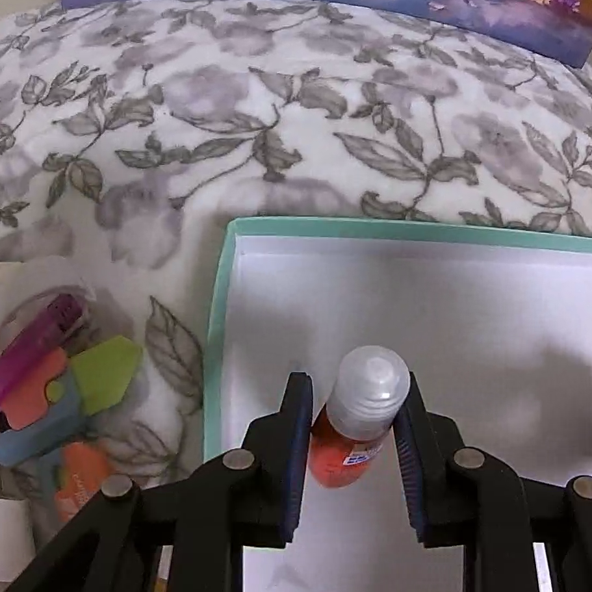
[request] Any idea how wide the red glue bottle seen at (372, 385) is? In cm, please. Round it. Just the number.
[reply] 2
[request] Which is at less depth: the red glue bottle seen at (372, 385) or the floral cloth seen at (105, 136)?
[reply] red glue bottle
